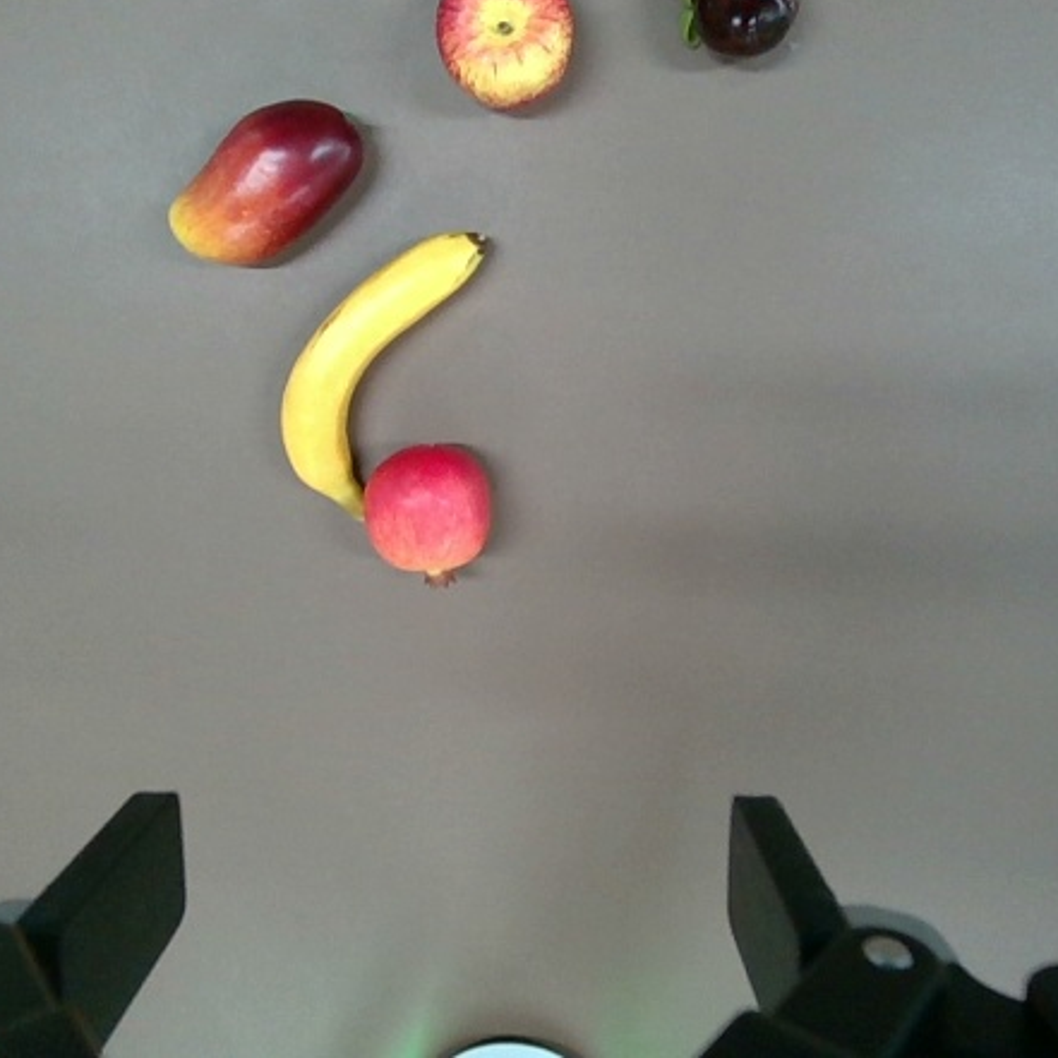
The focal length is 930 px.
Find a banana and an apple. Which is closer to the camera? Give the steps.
Banana: at (401, 291), depth: about 54.1 cm
Apple: at (502, 13), depth: about 47.8 cm
Depths: 47.8 < 54.1
Closer: apple
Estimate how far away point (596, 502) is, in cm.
60.0
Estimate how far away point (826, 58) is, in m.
0.530
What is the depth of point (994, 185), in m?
0.541
